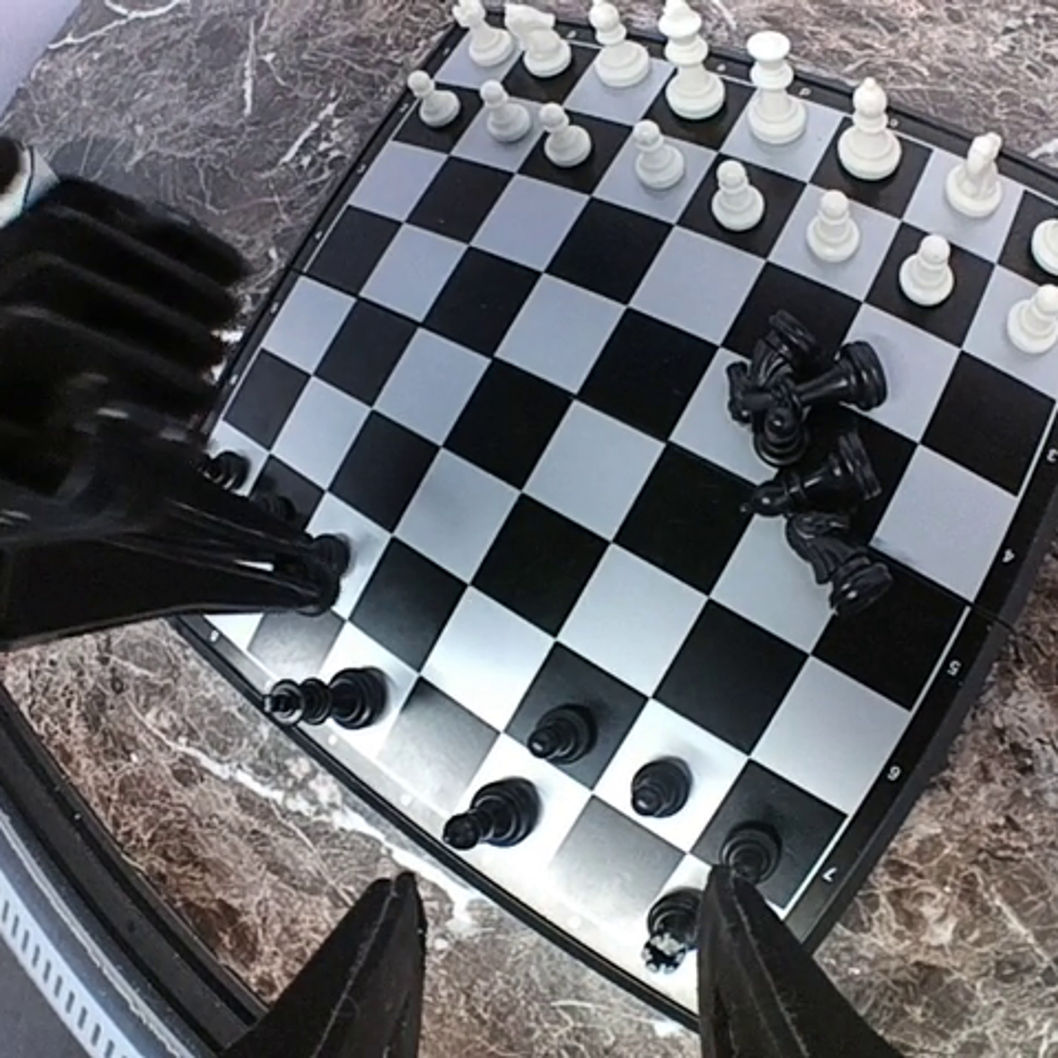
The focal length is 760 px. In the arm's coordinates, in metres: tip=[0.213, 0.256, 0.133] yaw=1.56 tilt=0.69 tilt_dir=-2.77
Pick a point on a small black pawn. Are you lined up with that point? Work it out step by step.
Small black pawn: pixel (565, 732)
Spot straight below the gripper: (676, 796)
Gap right in the image ≈ -0.029 m
Gap up in the image ≈ 0.018 m
Image right, in the arm's axes = (cos(yaw), sin(yaw)) = (cos(1.56), sin(1.56)) = (0.011, 1.000)
Image up, in the arm's axes = (-sin(yaw), cos(yaw)) = (-1.000, 0.011)
Move = gap right × image right + gap up × image up = -0.029 × (0.011, 1.000) + 0.018 × (-1.000, 0.011) = (-0.018, -0.029) m
Goal = tip + move = (0.213, 0.256) + (-0.018, -0.029) = (0.195, 0.227) m
Distance to move = √((-0.018)² + (-0.029)²) = 0.034 m
Lined up (within 0.02 m)? 0.034 ≥ 0.02, so no
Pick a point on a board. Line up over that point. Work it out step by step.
Board: pixel (477, 380)
Spot straight below the gripper: (676, 796)
Gap right in the image ≈ -0.059 m
Gap up in the image ≈ 0.124 m
Image right, in the arm's axes = (cos(yaw), sin(yaw)) = (cos(1.56), sin(1.56)) = (0.011, 1.000)
Image up, in the arm's axes = (-sin(yaw), cos(yaw)) = (-1.000, 0.011)
Move = gap right × image right + gap up × image up = -0.059 × (0.011, 1.000) + 0.124 × (-1.000, 0.011) = (-0.125, -0.058) m
Goal = tip + move = (0.213, 0.256) + (-0.125, -0.058) = (0.088, 0.198) m
Distance to move = √((-0.125)² + (-0.058)²) = 0.138 m
Lined up to begin with (within 0.02 m)? 0.138 ≥ 0.02, so no
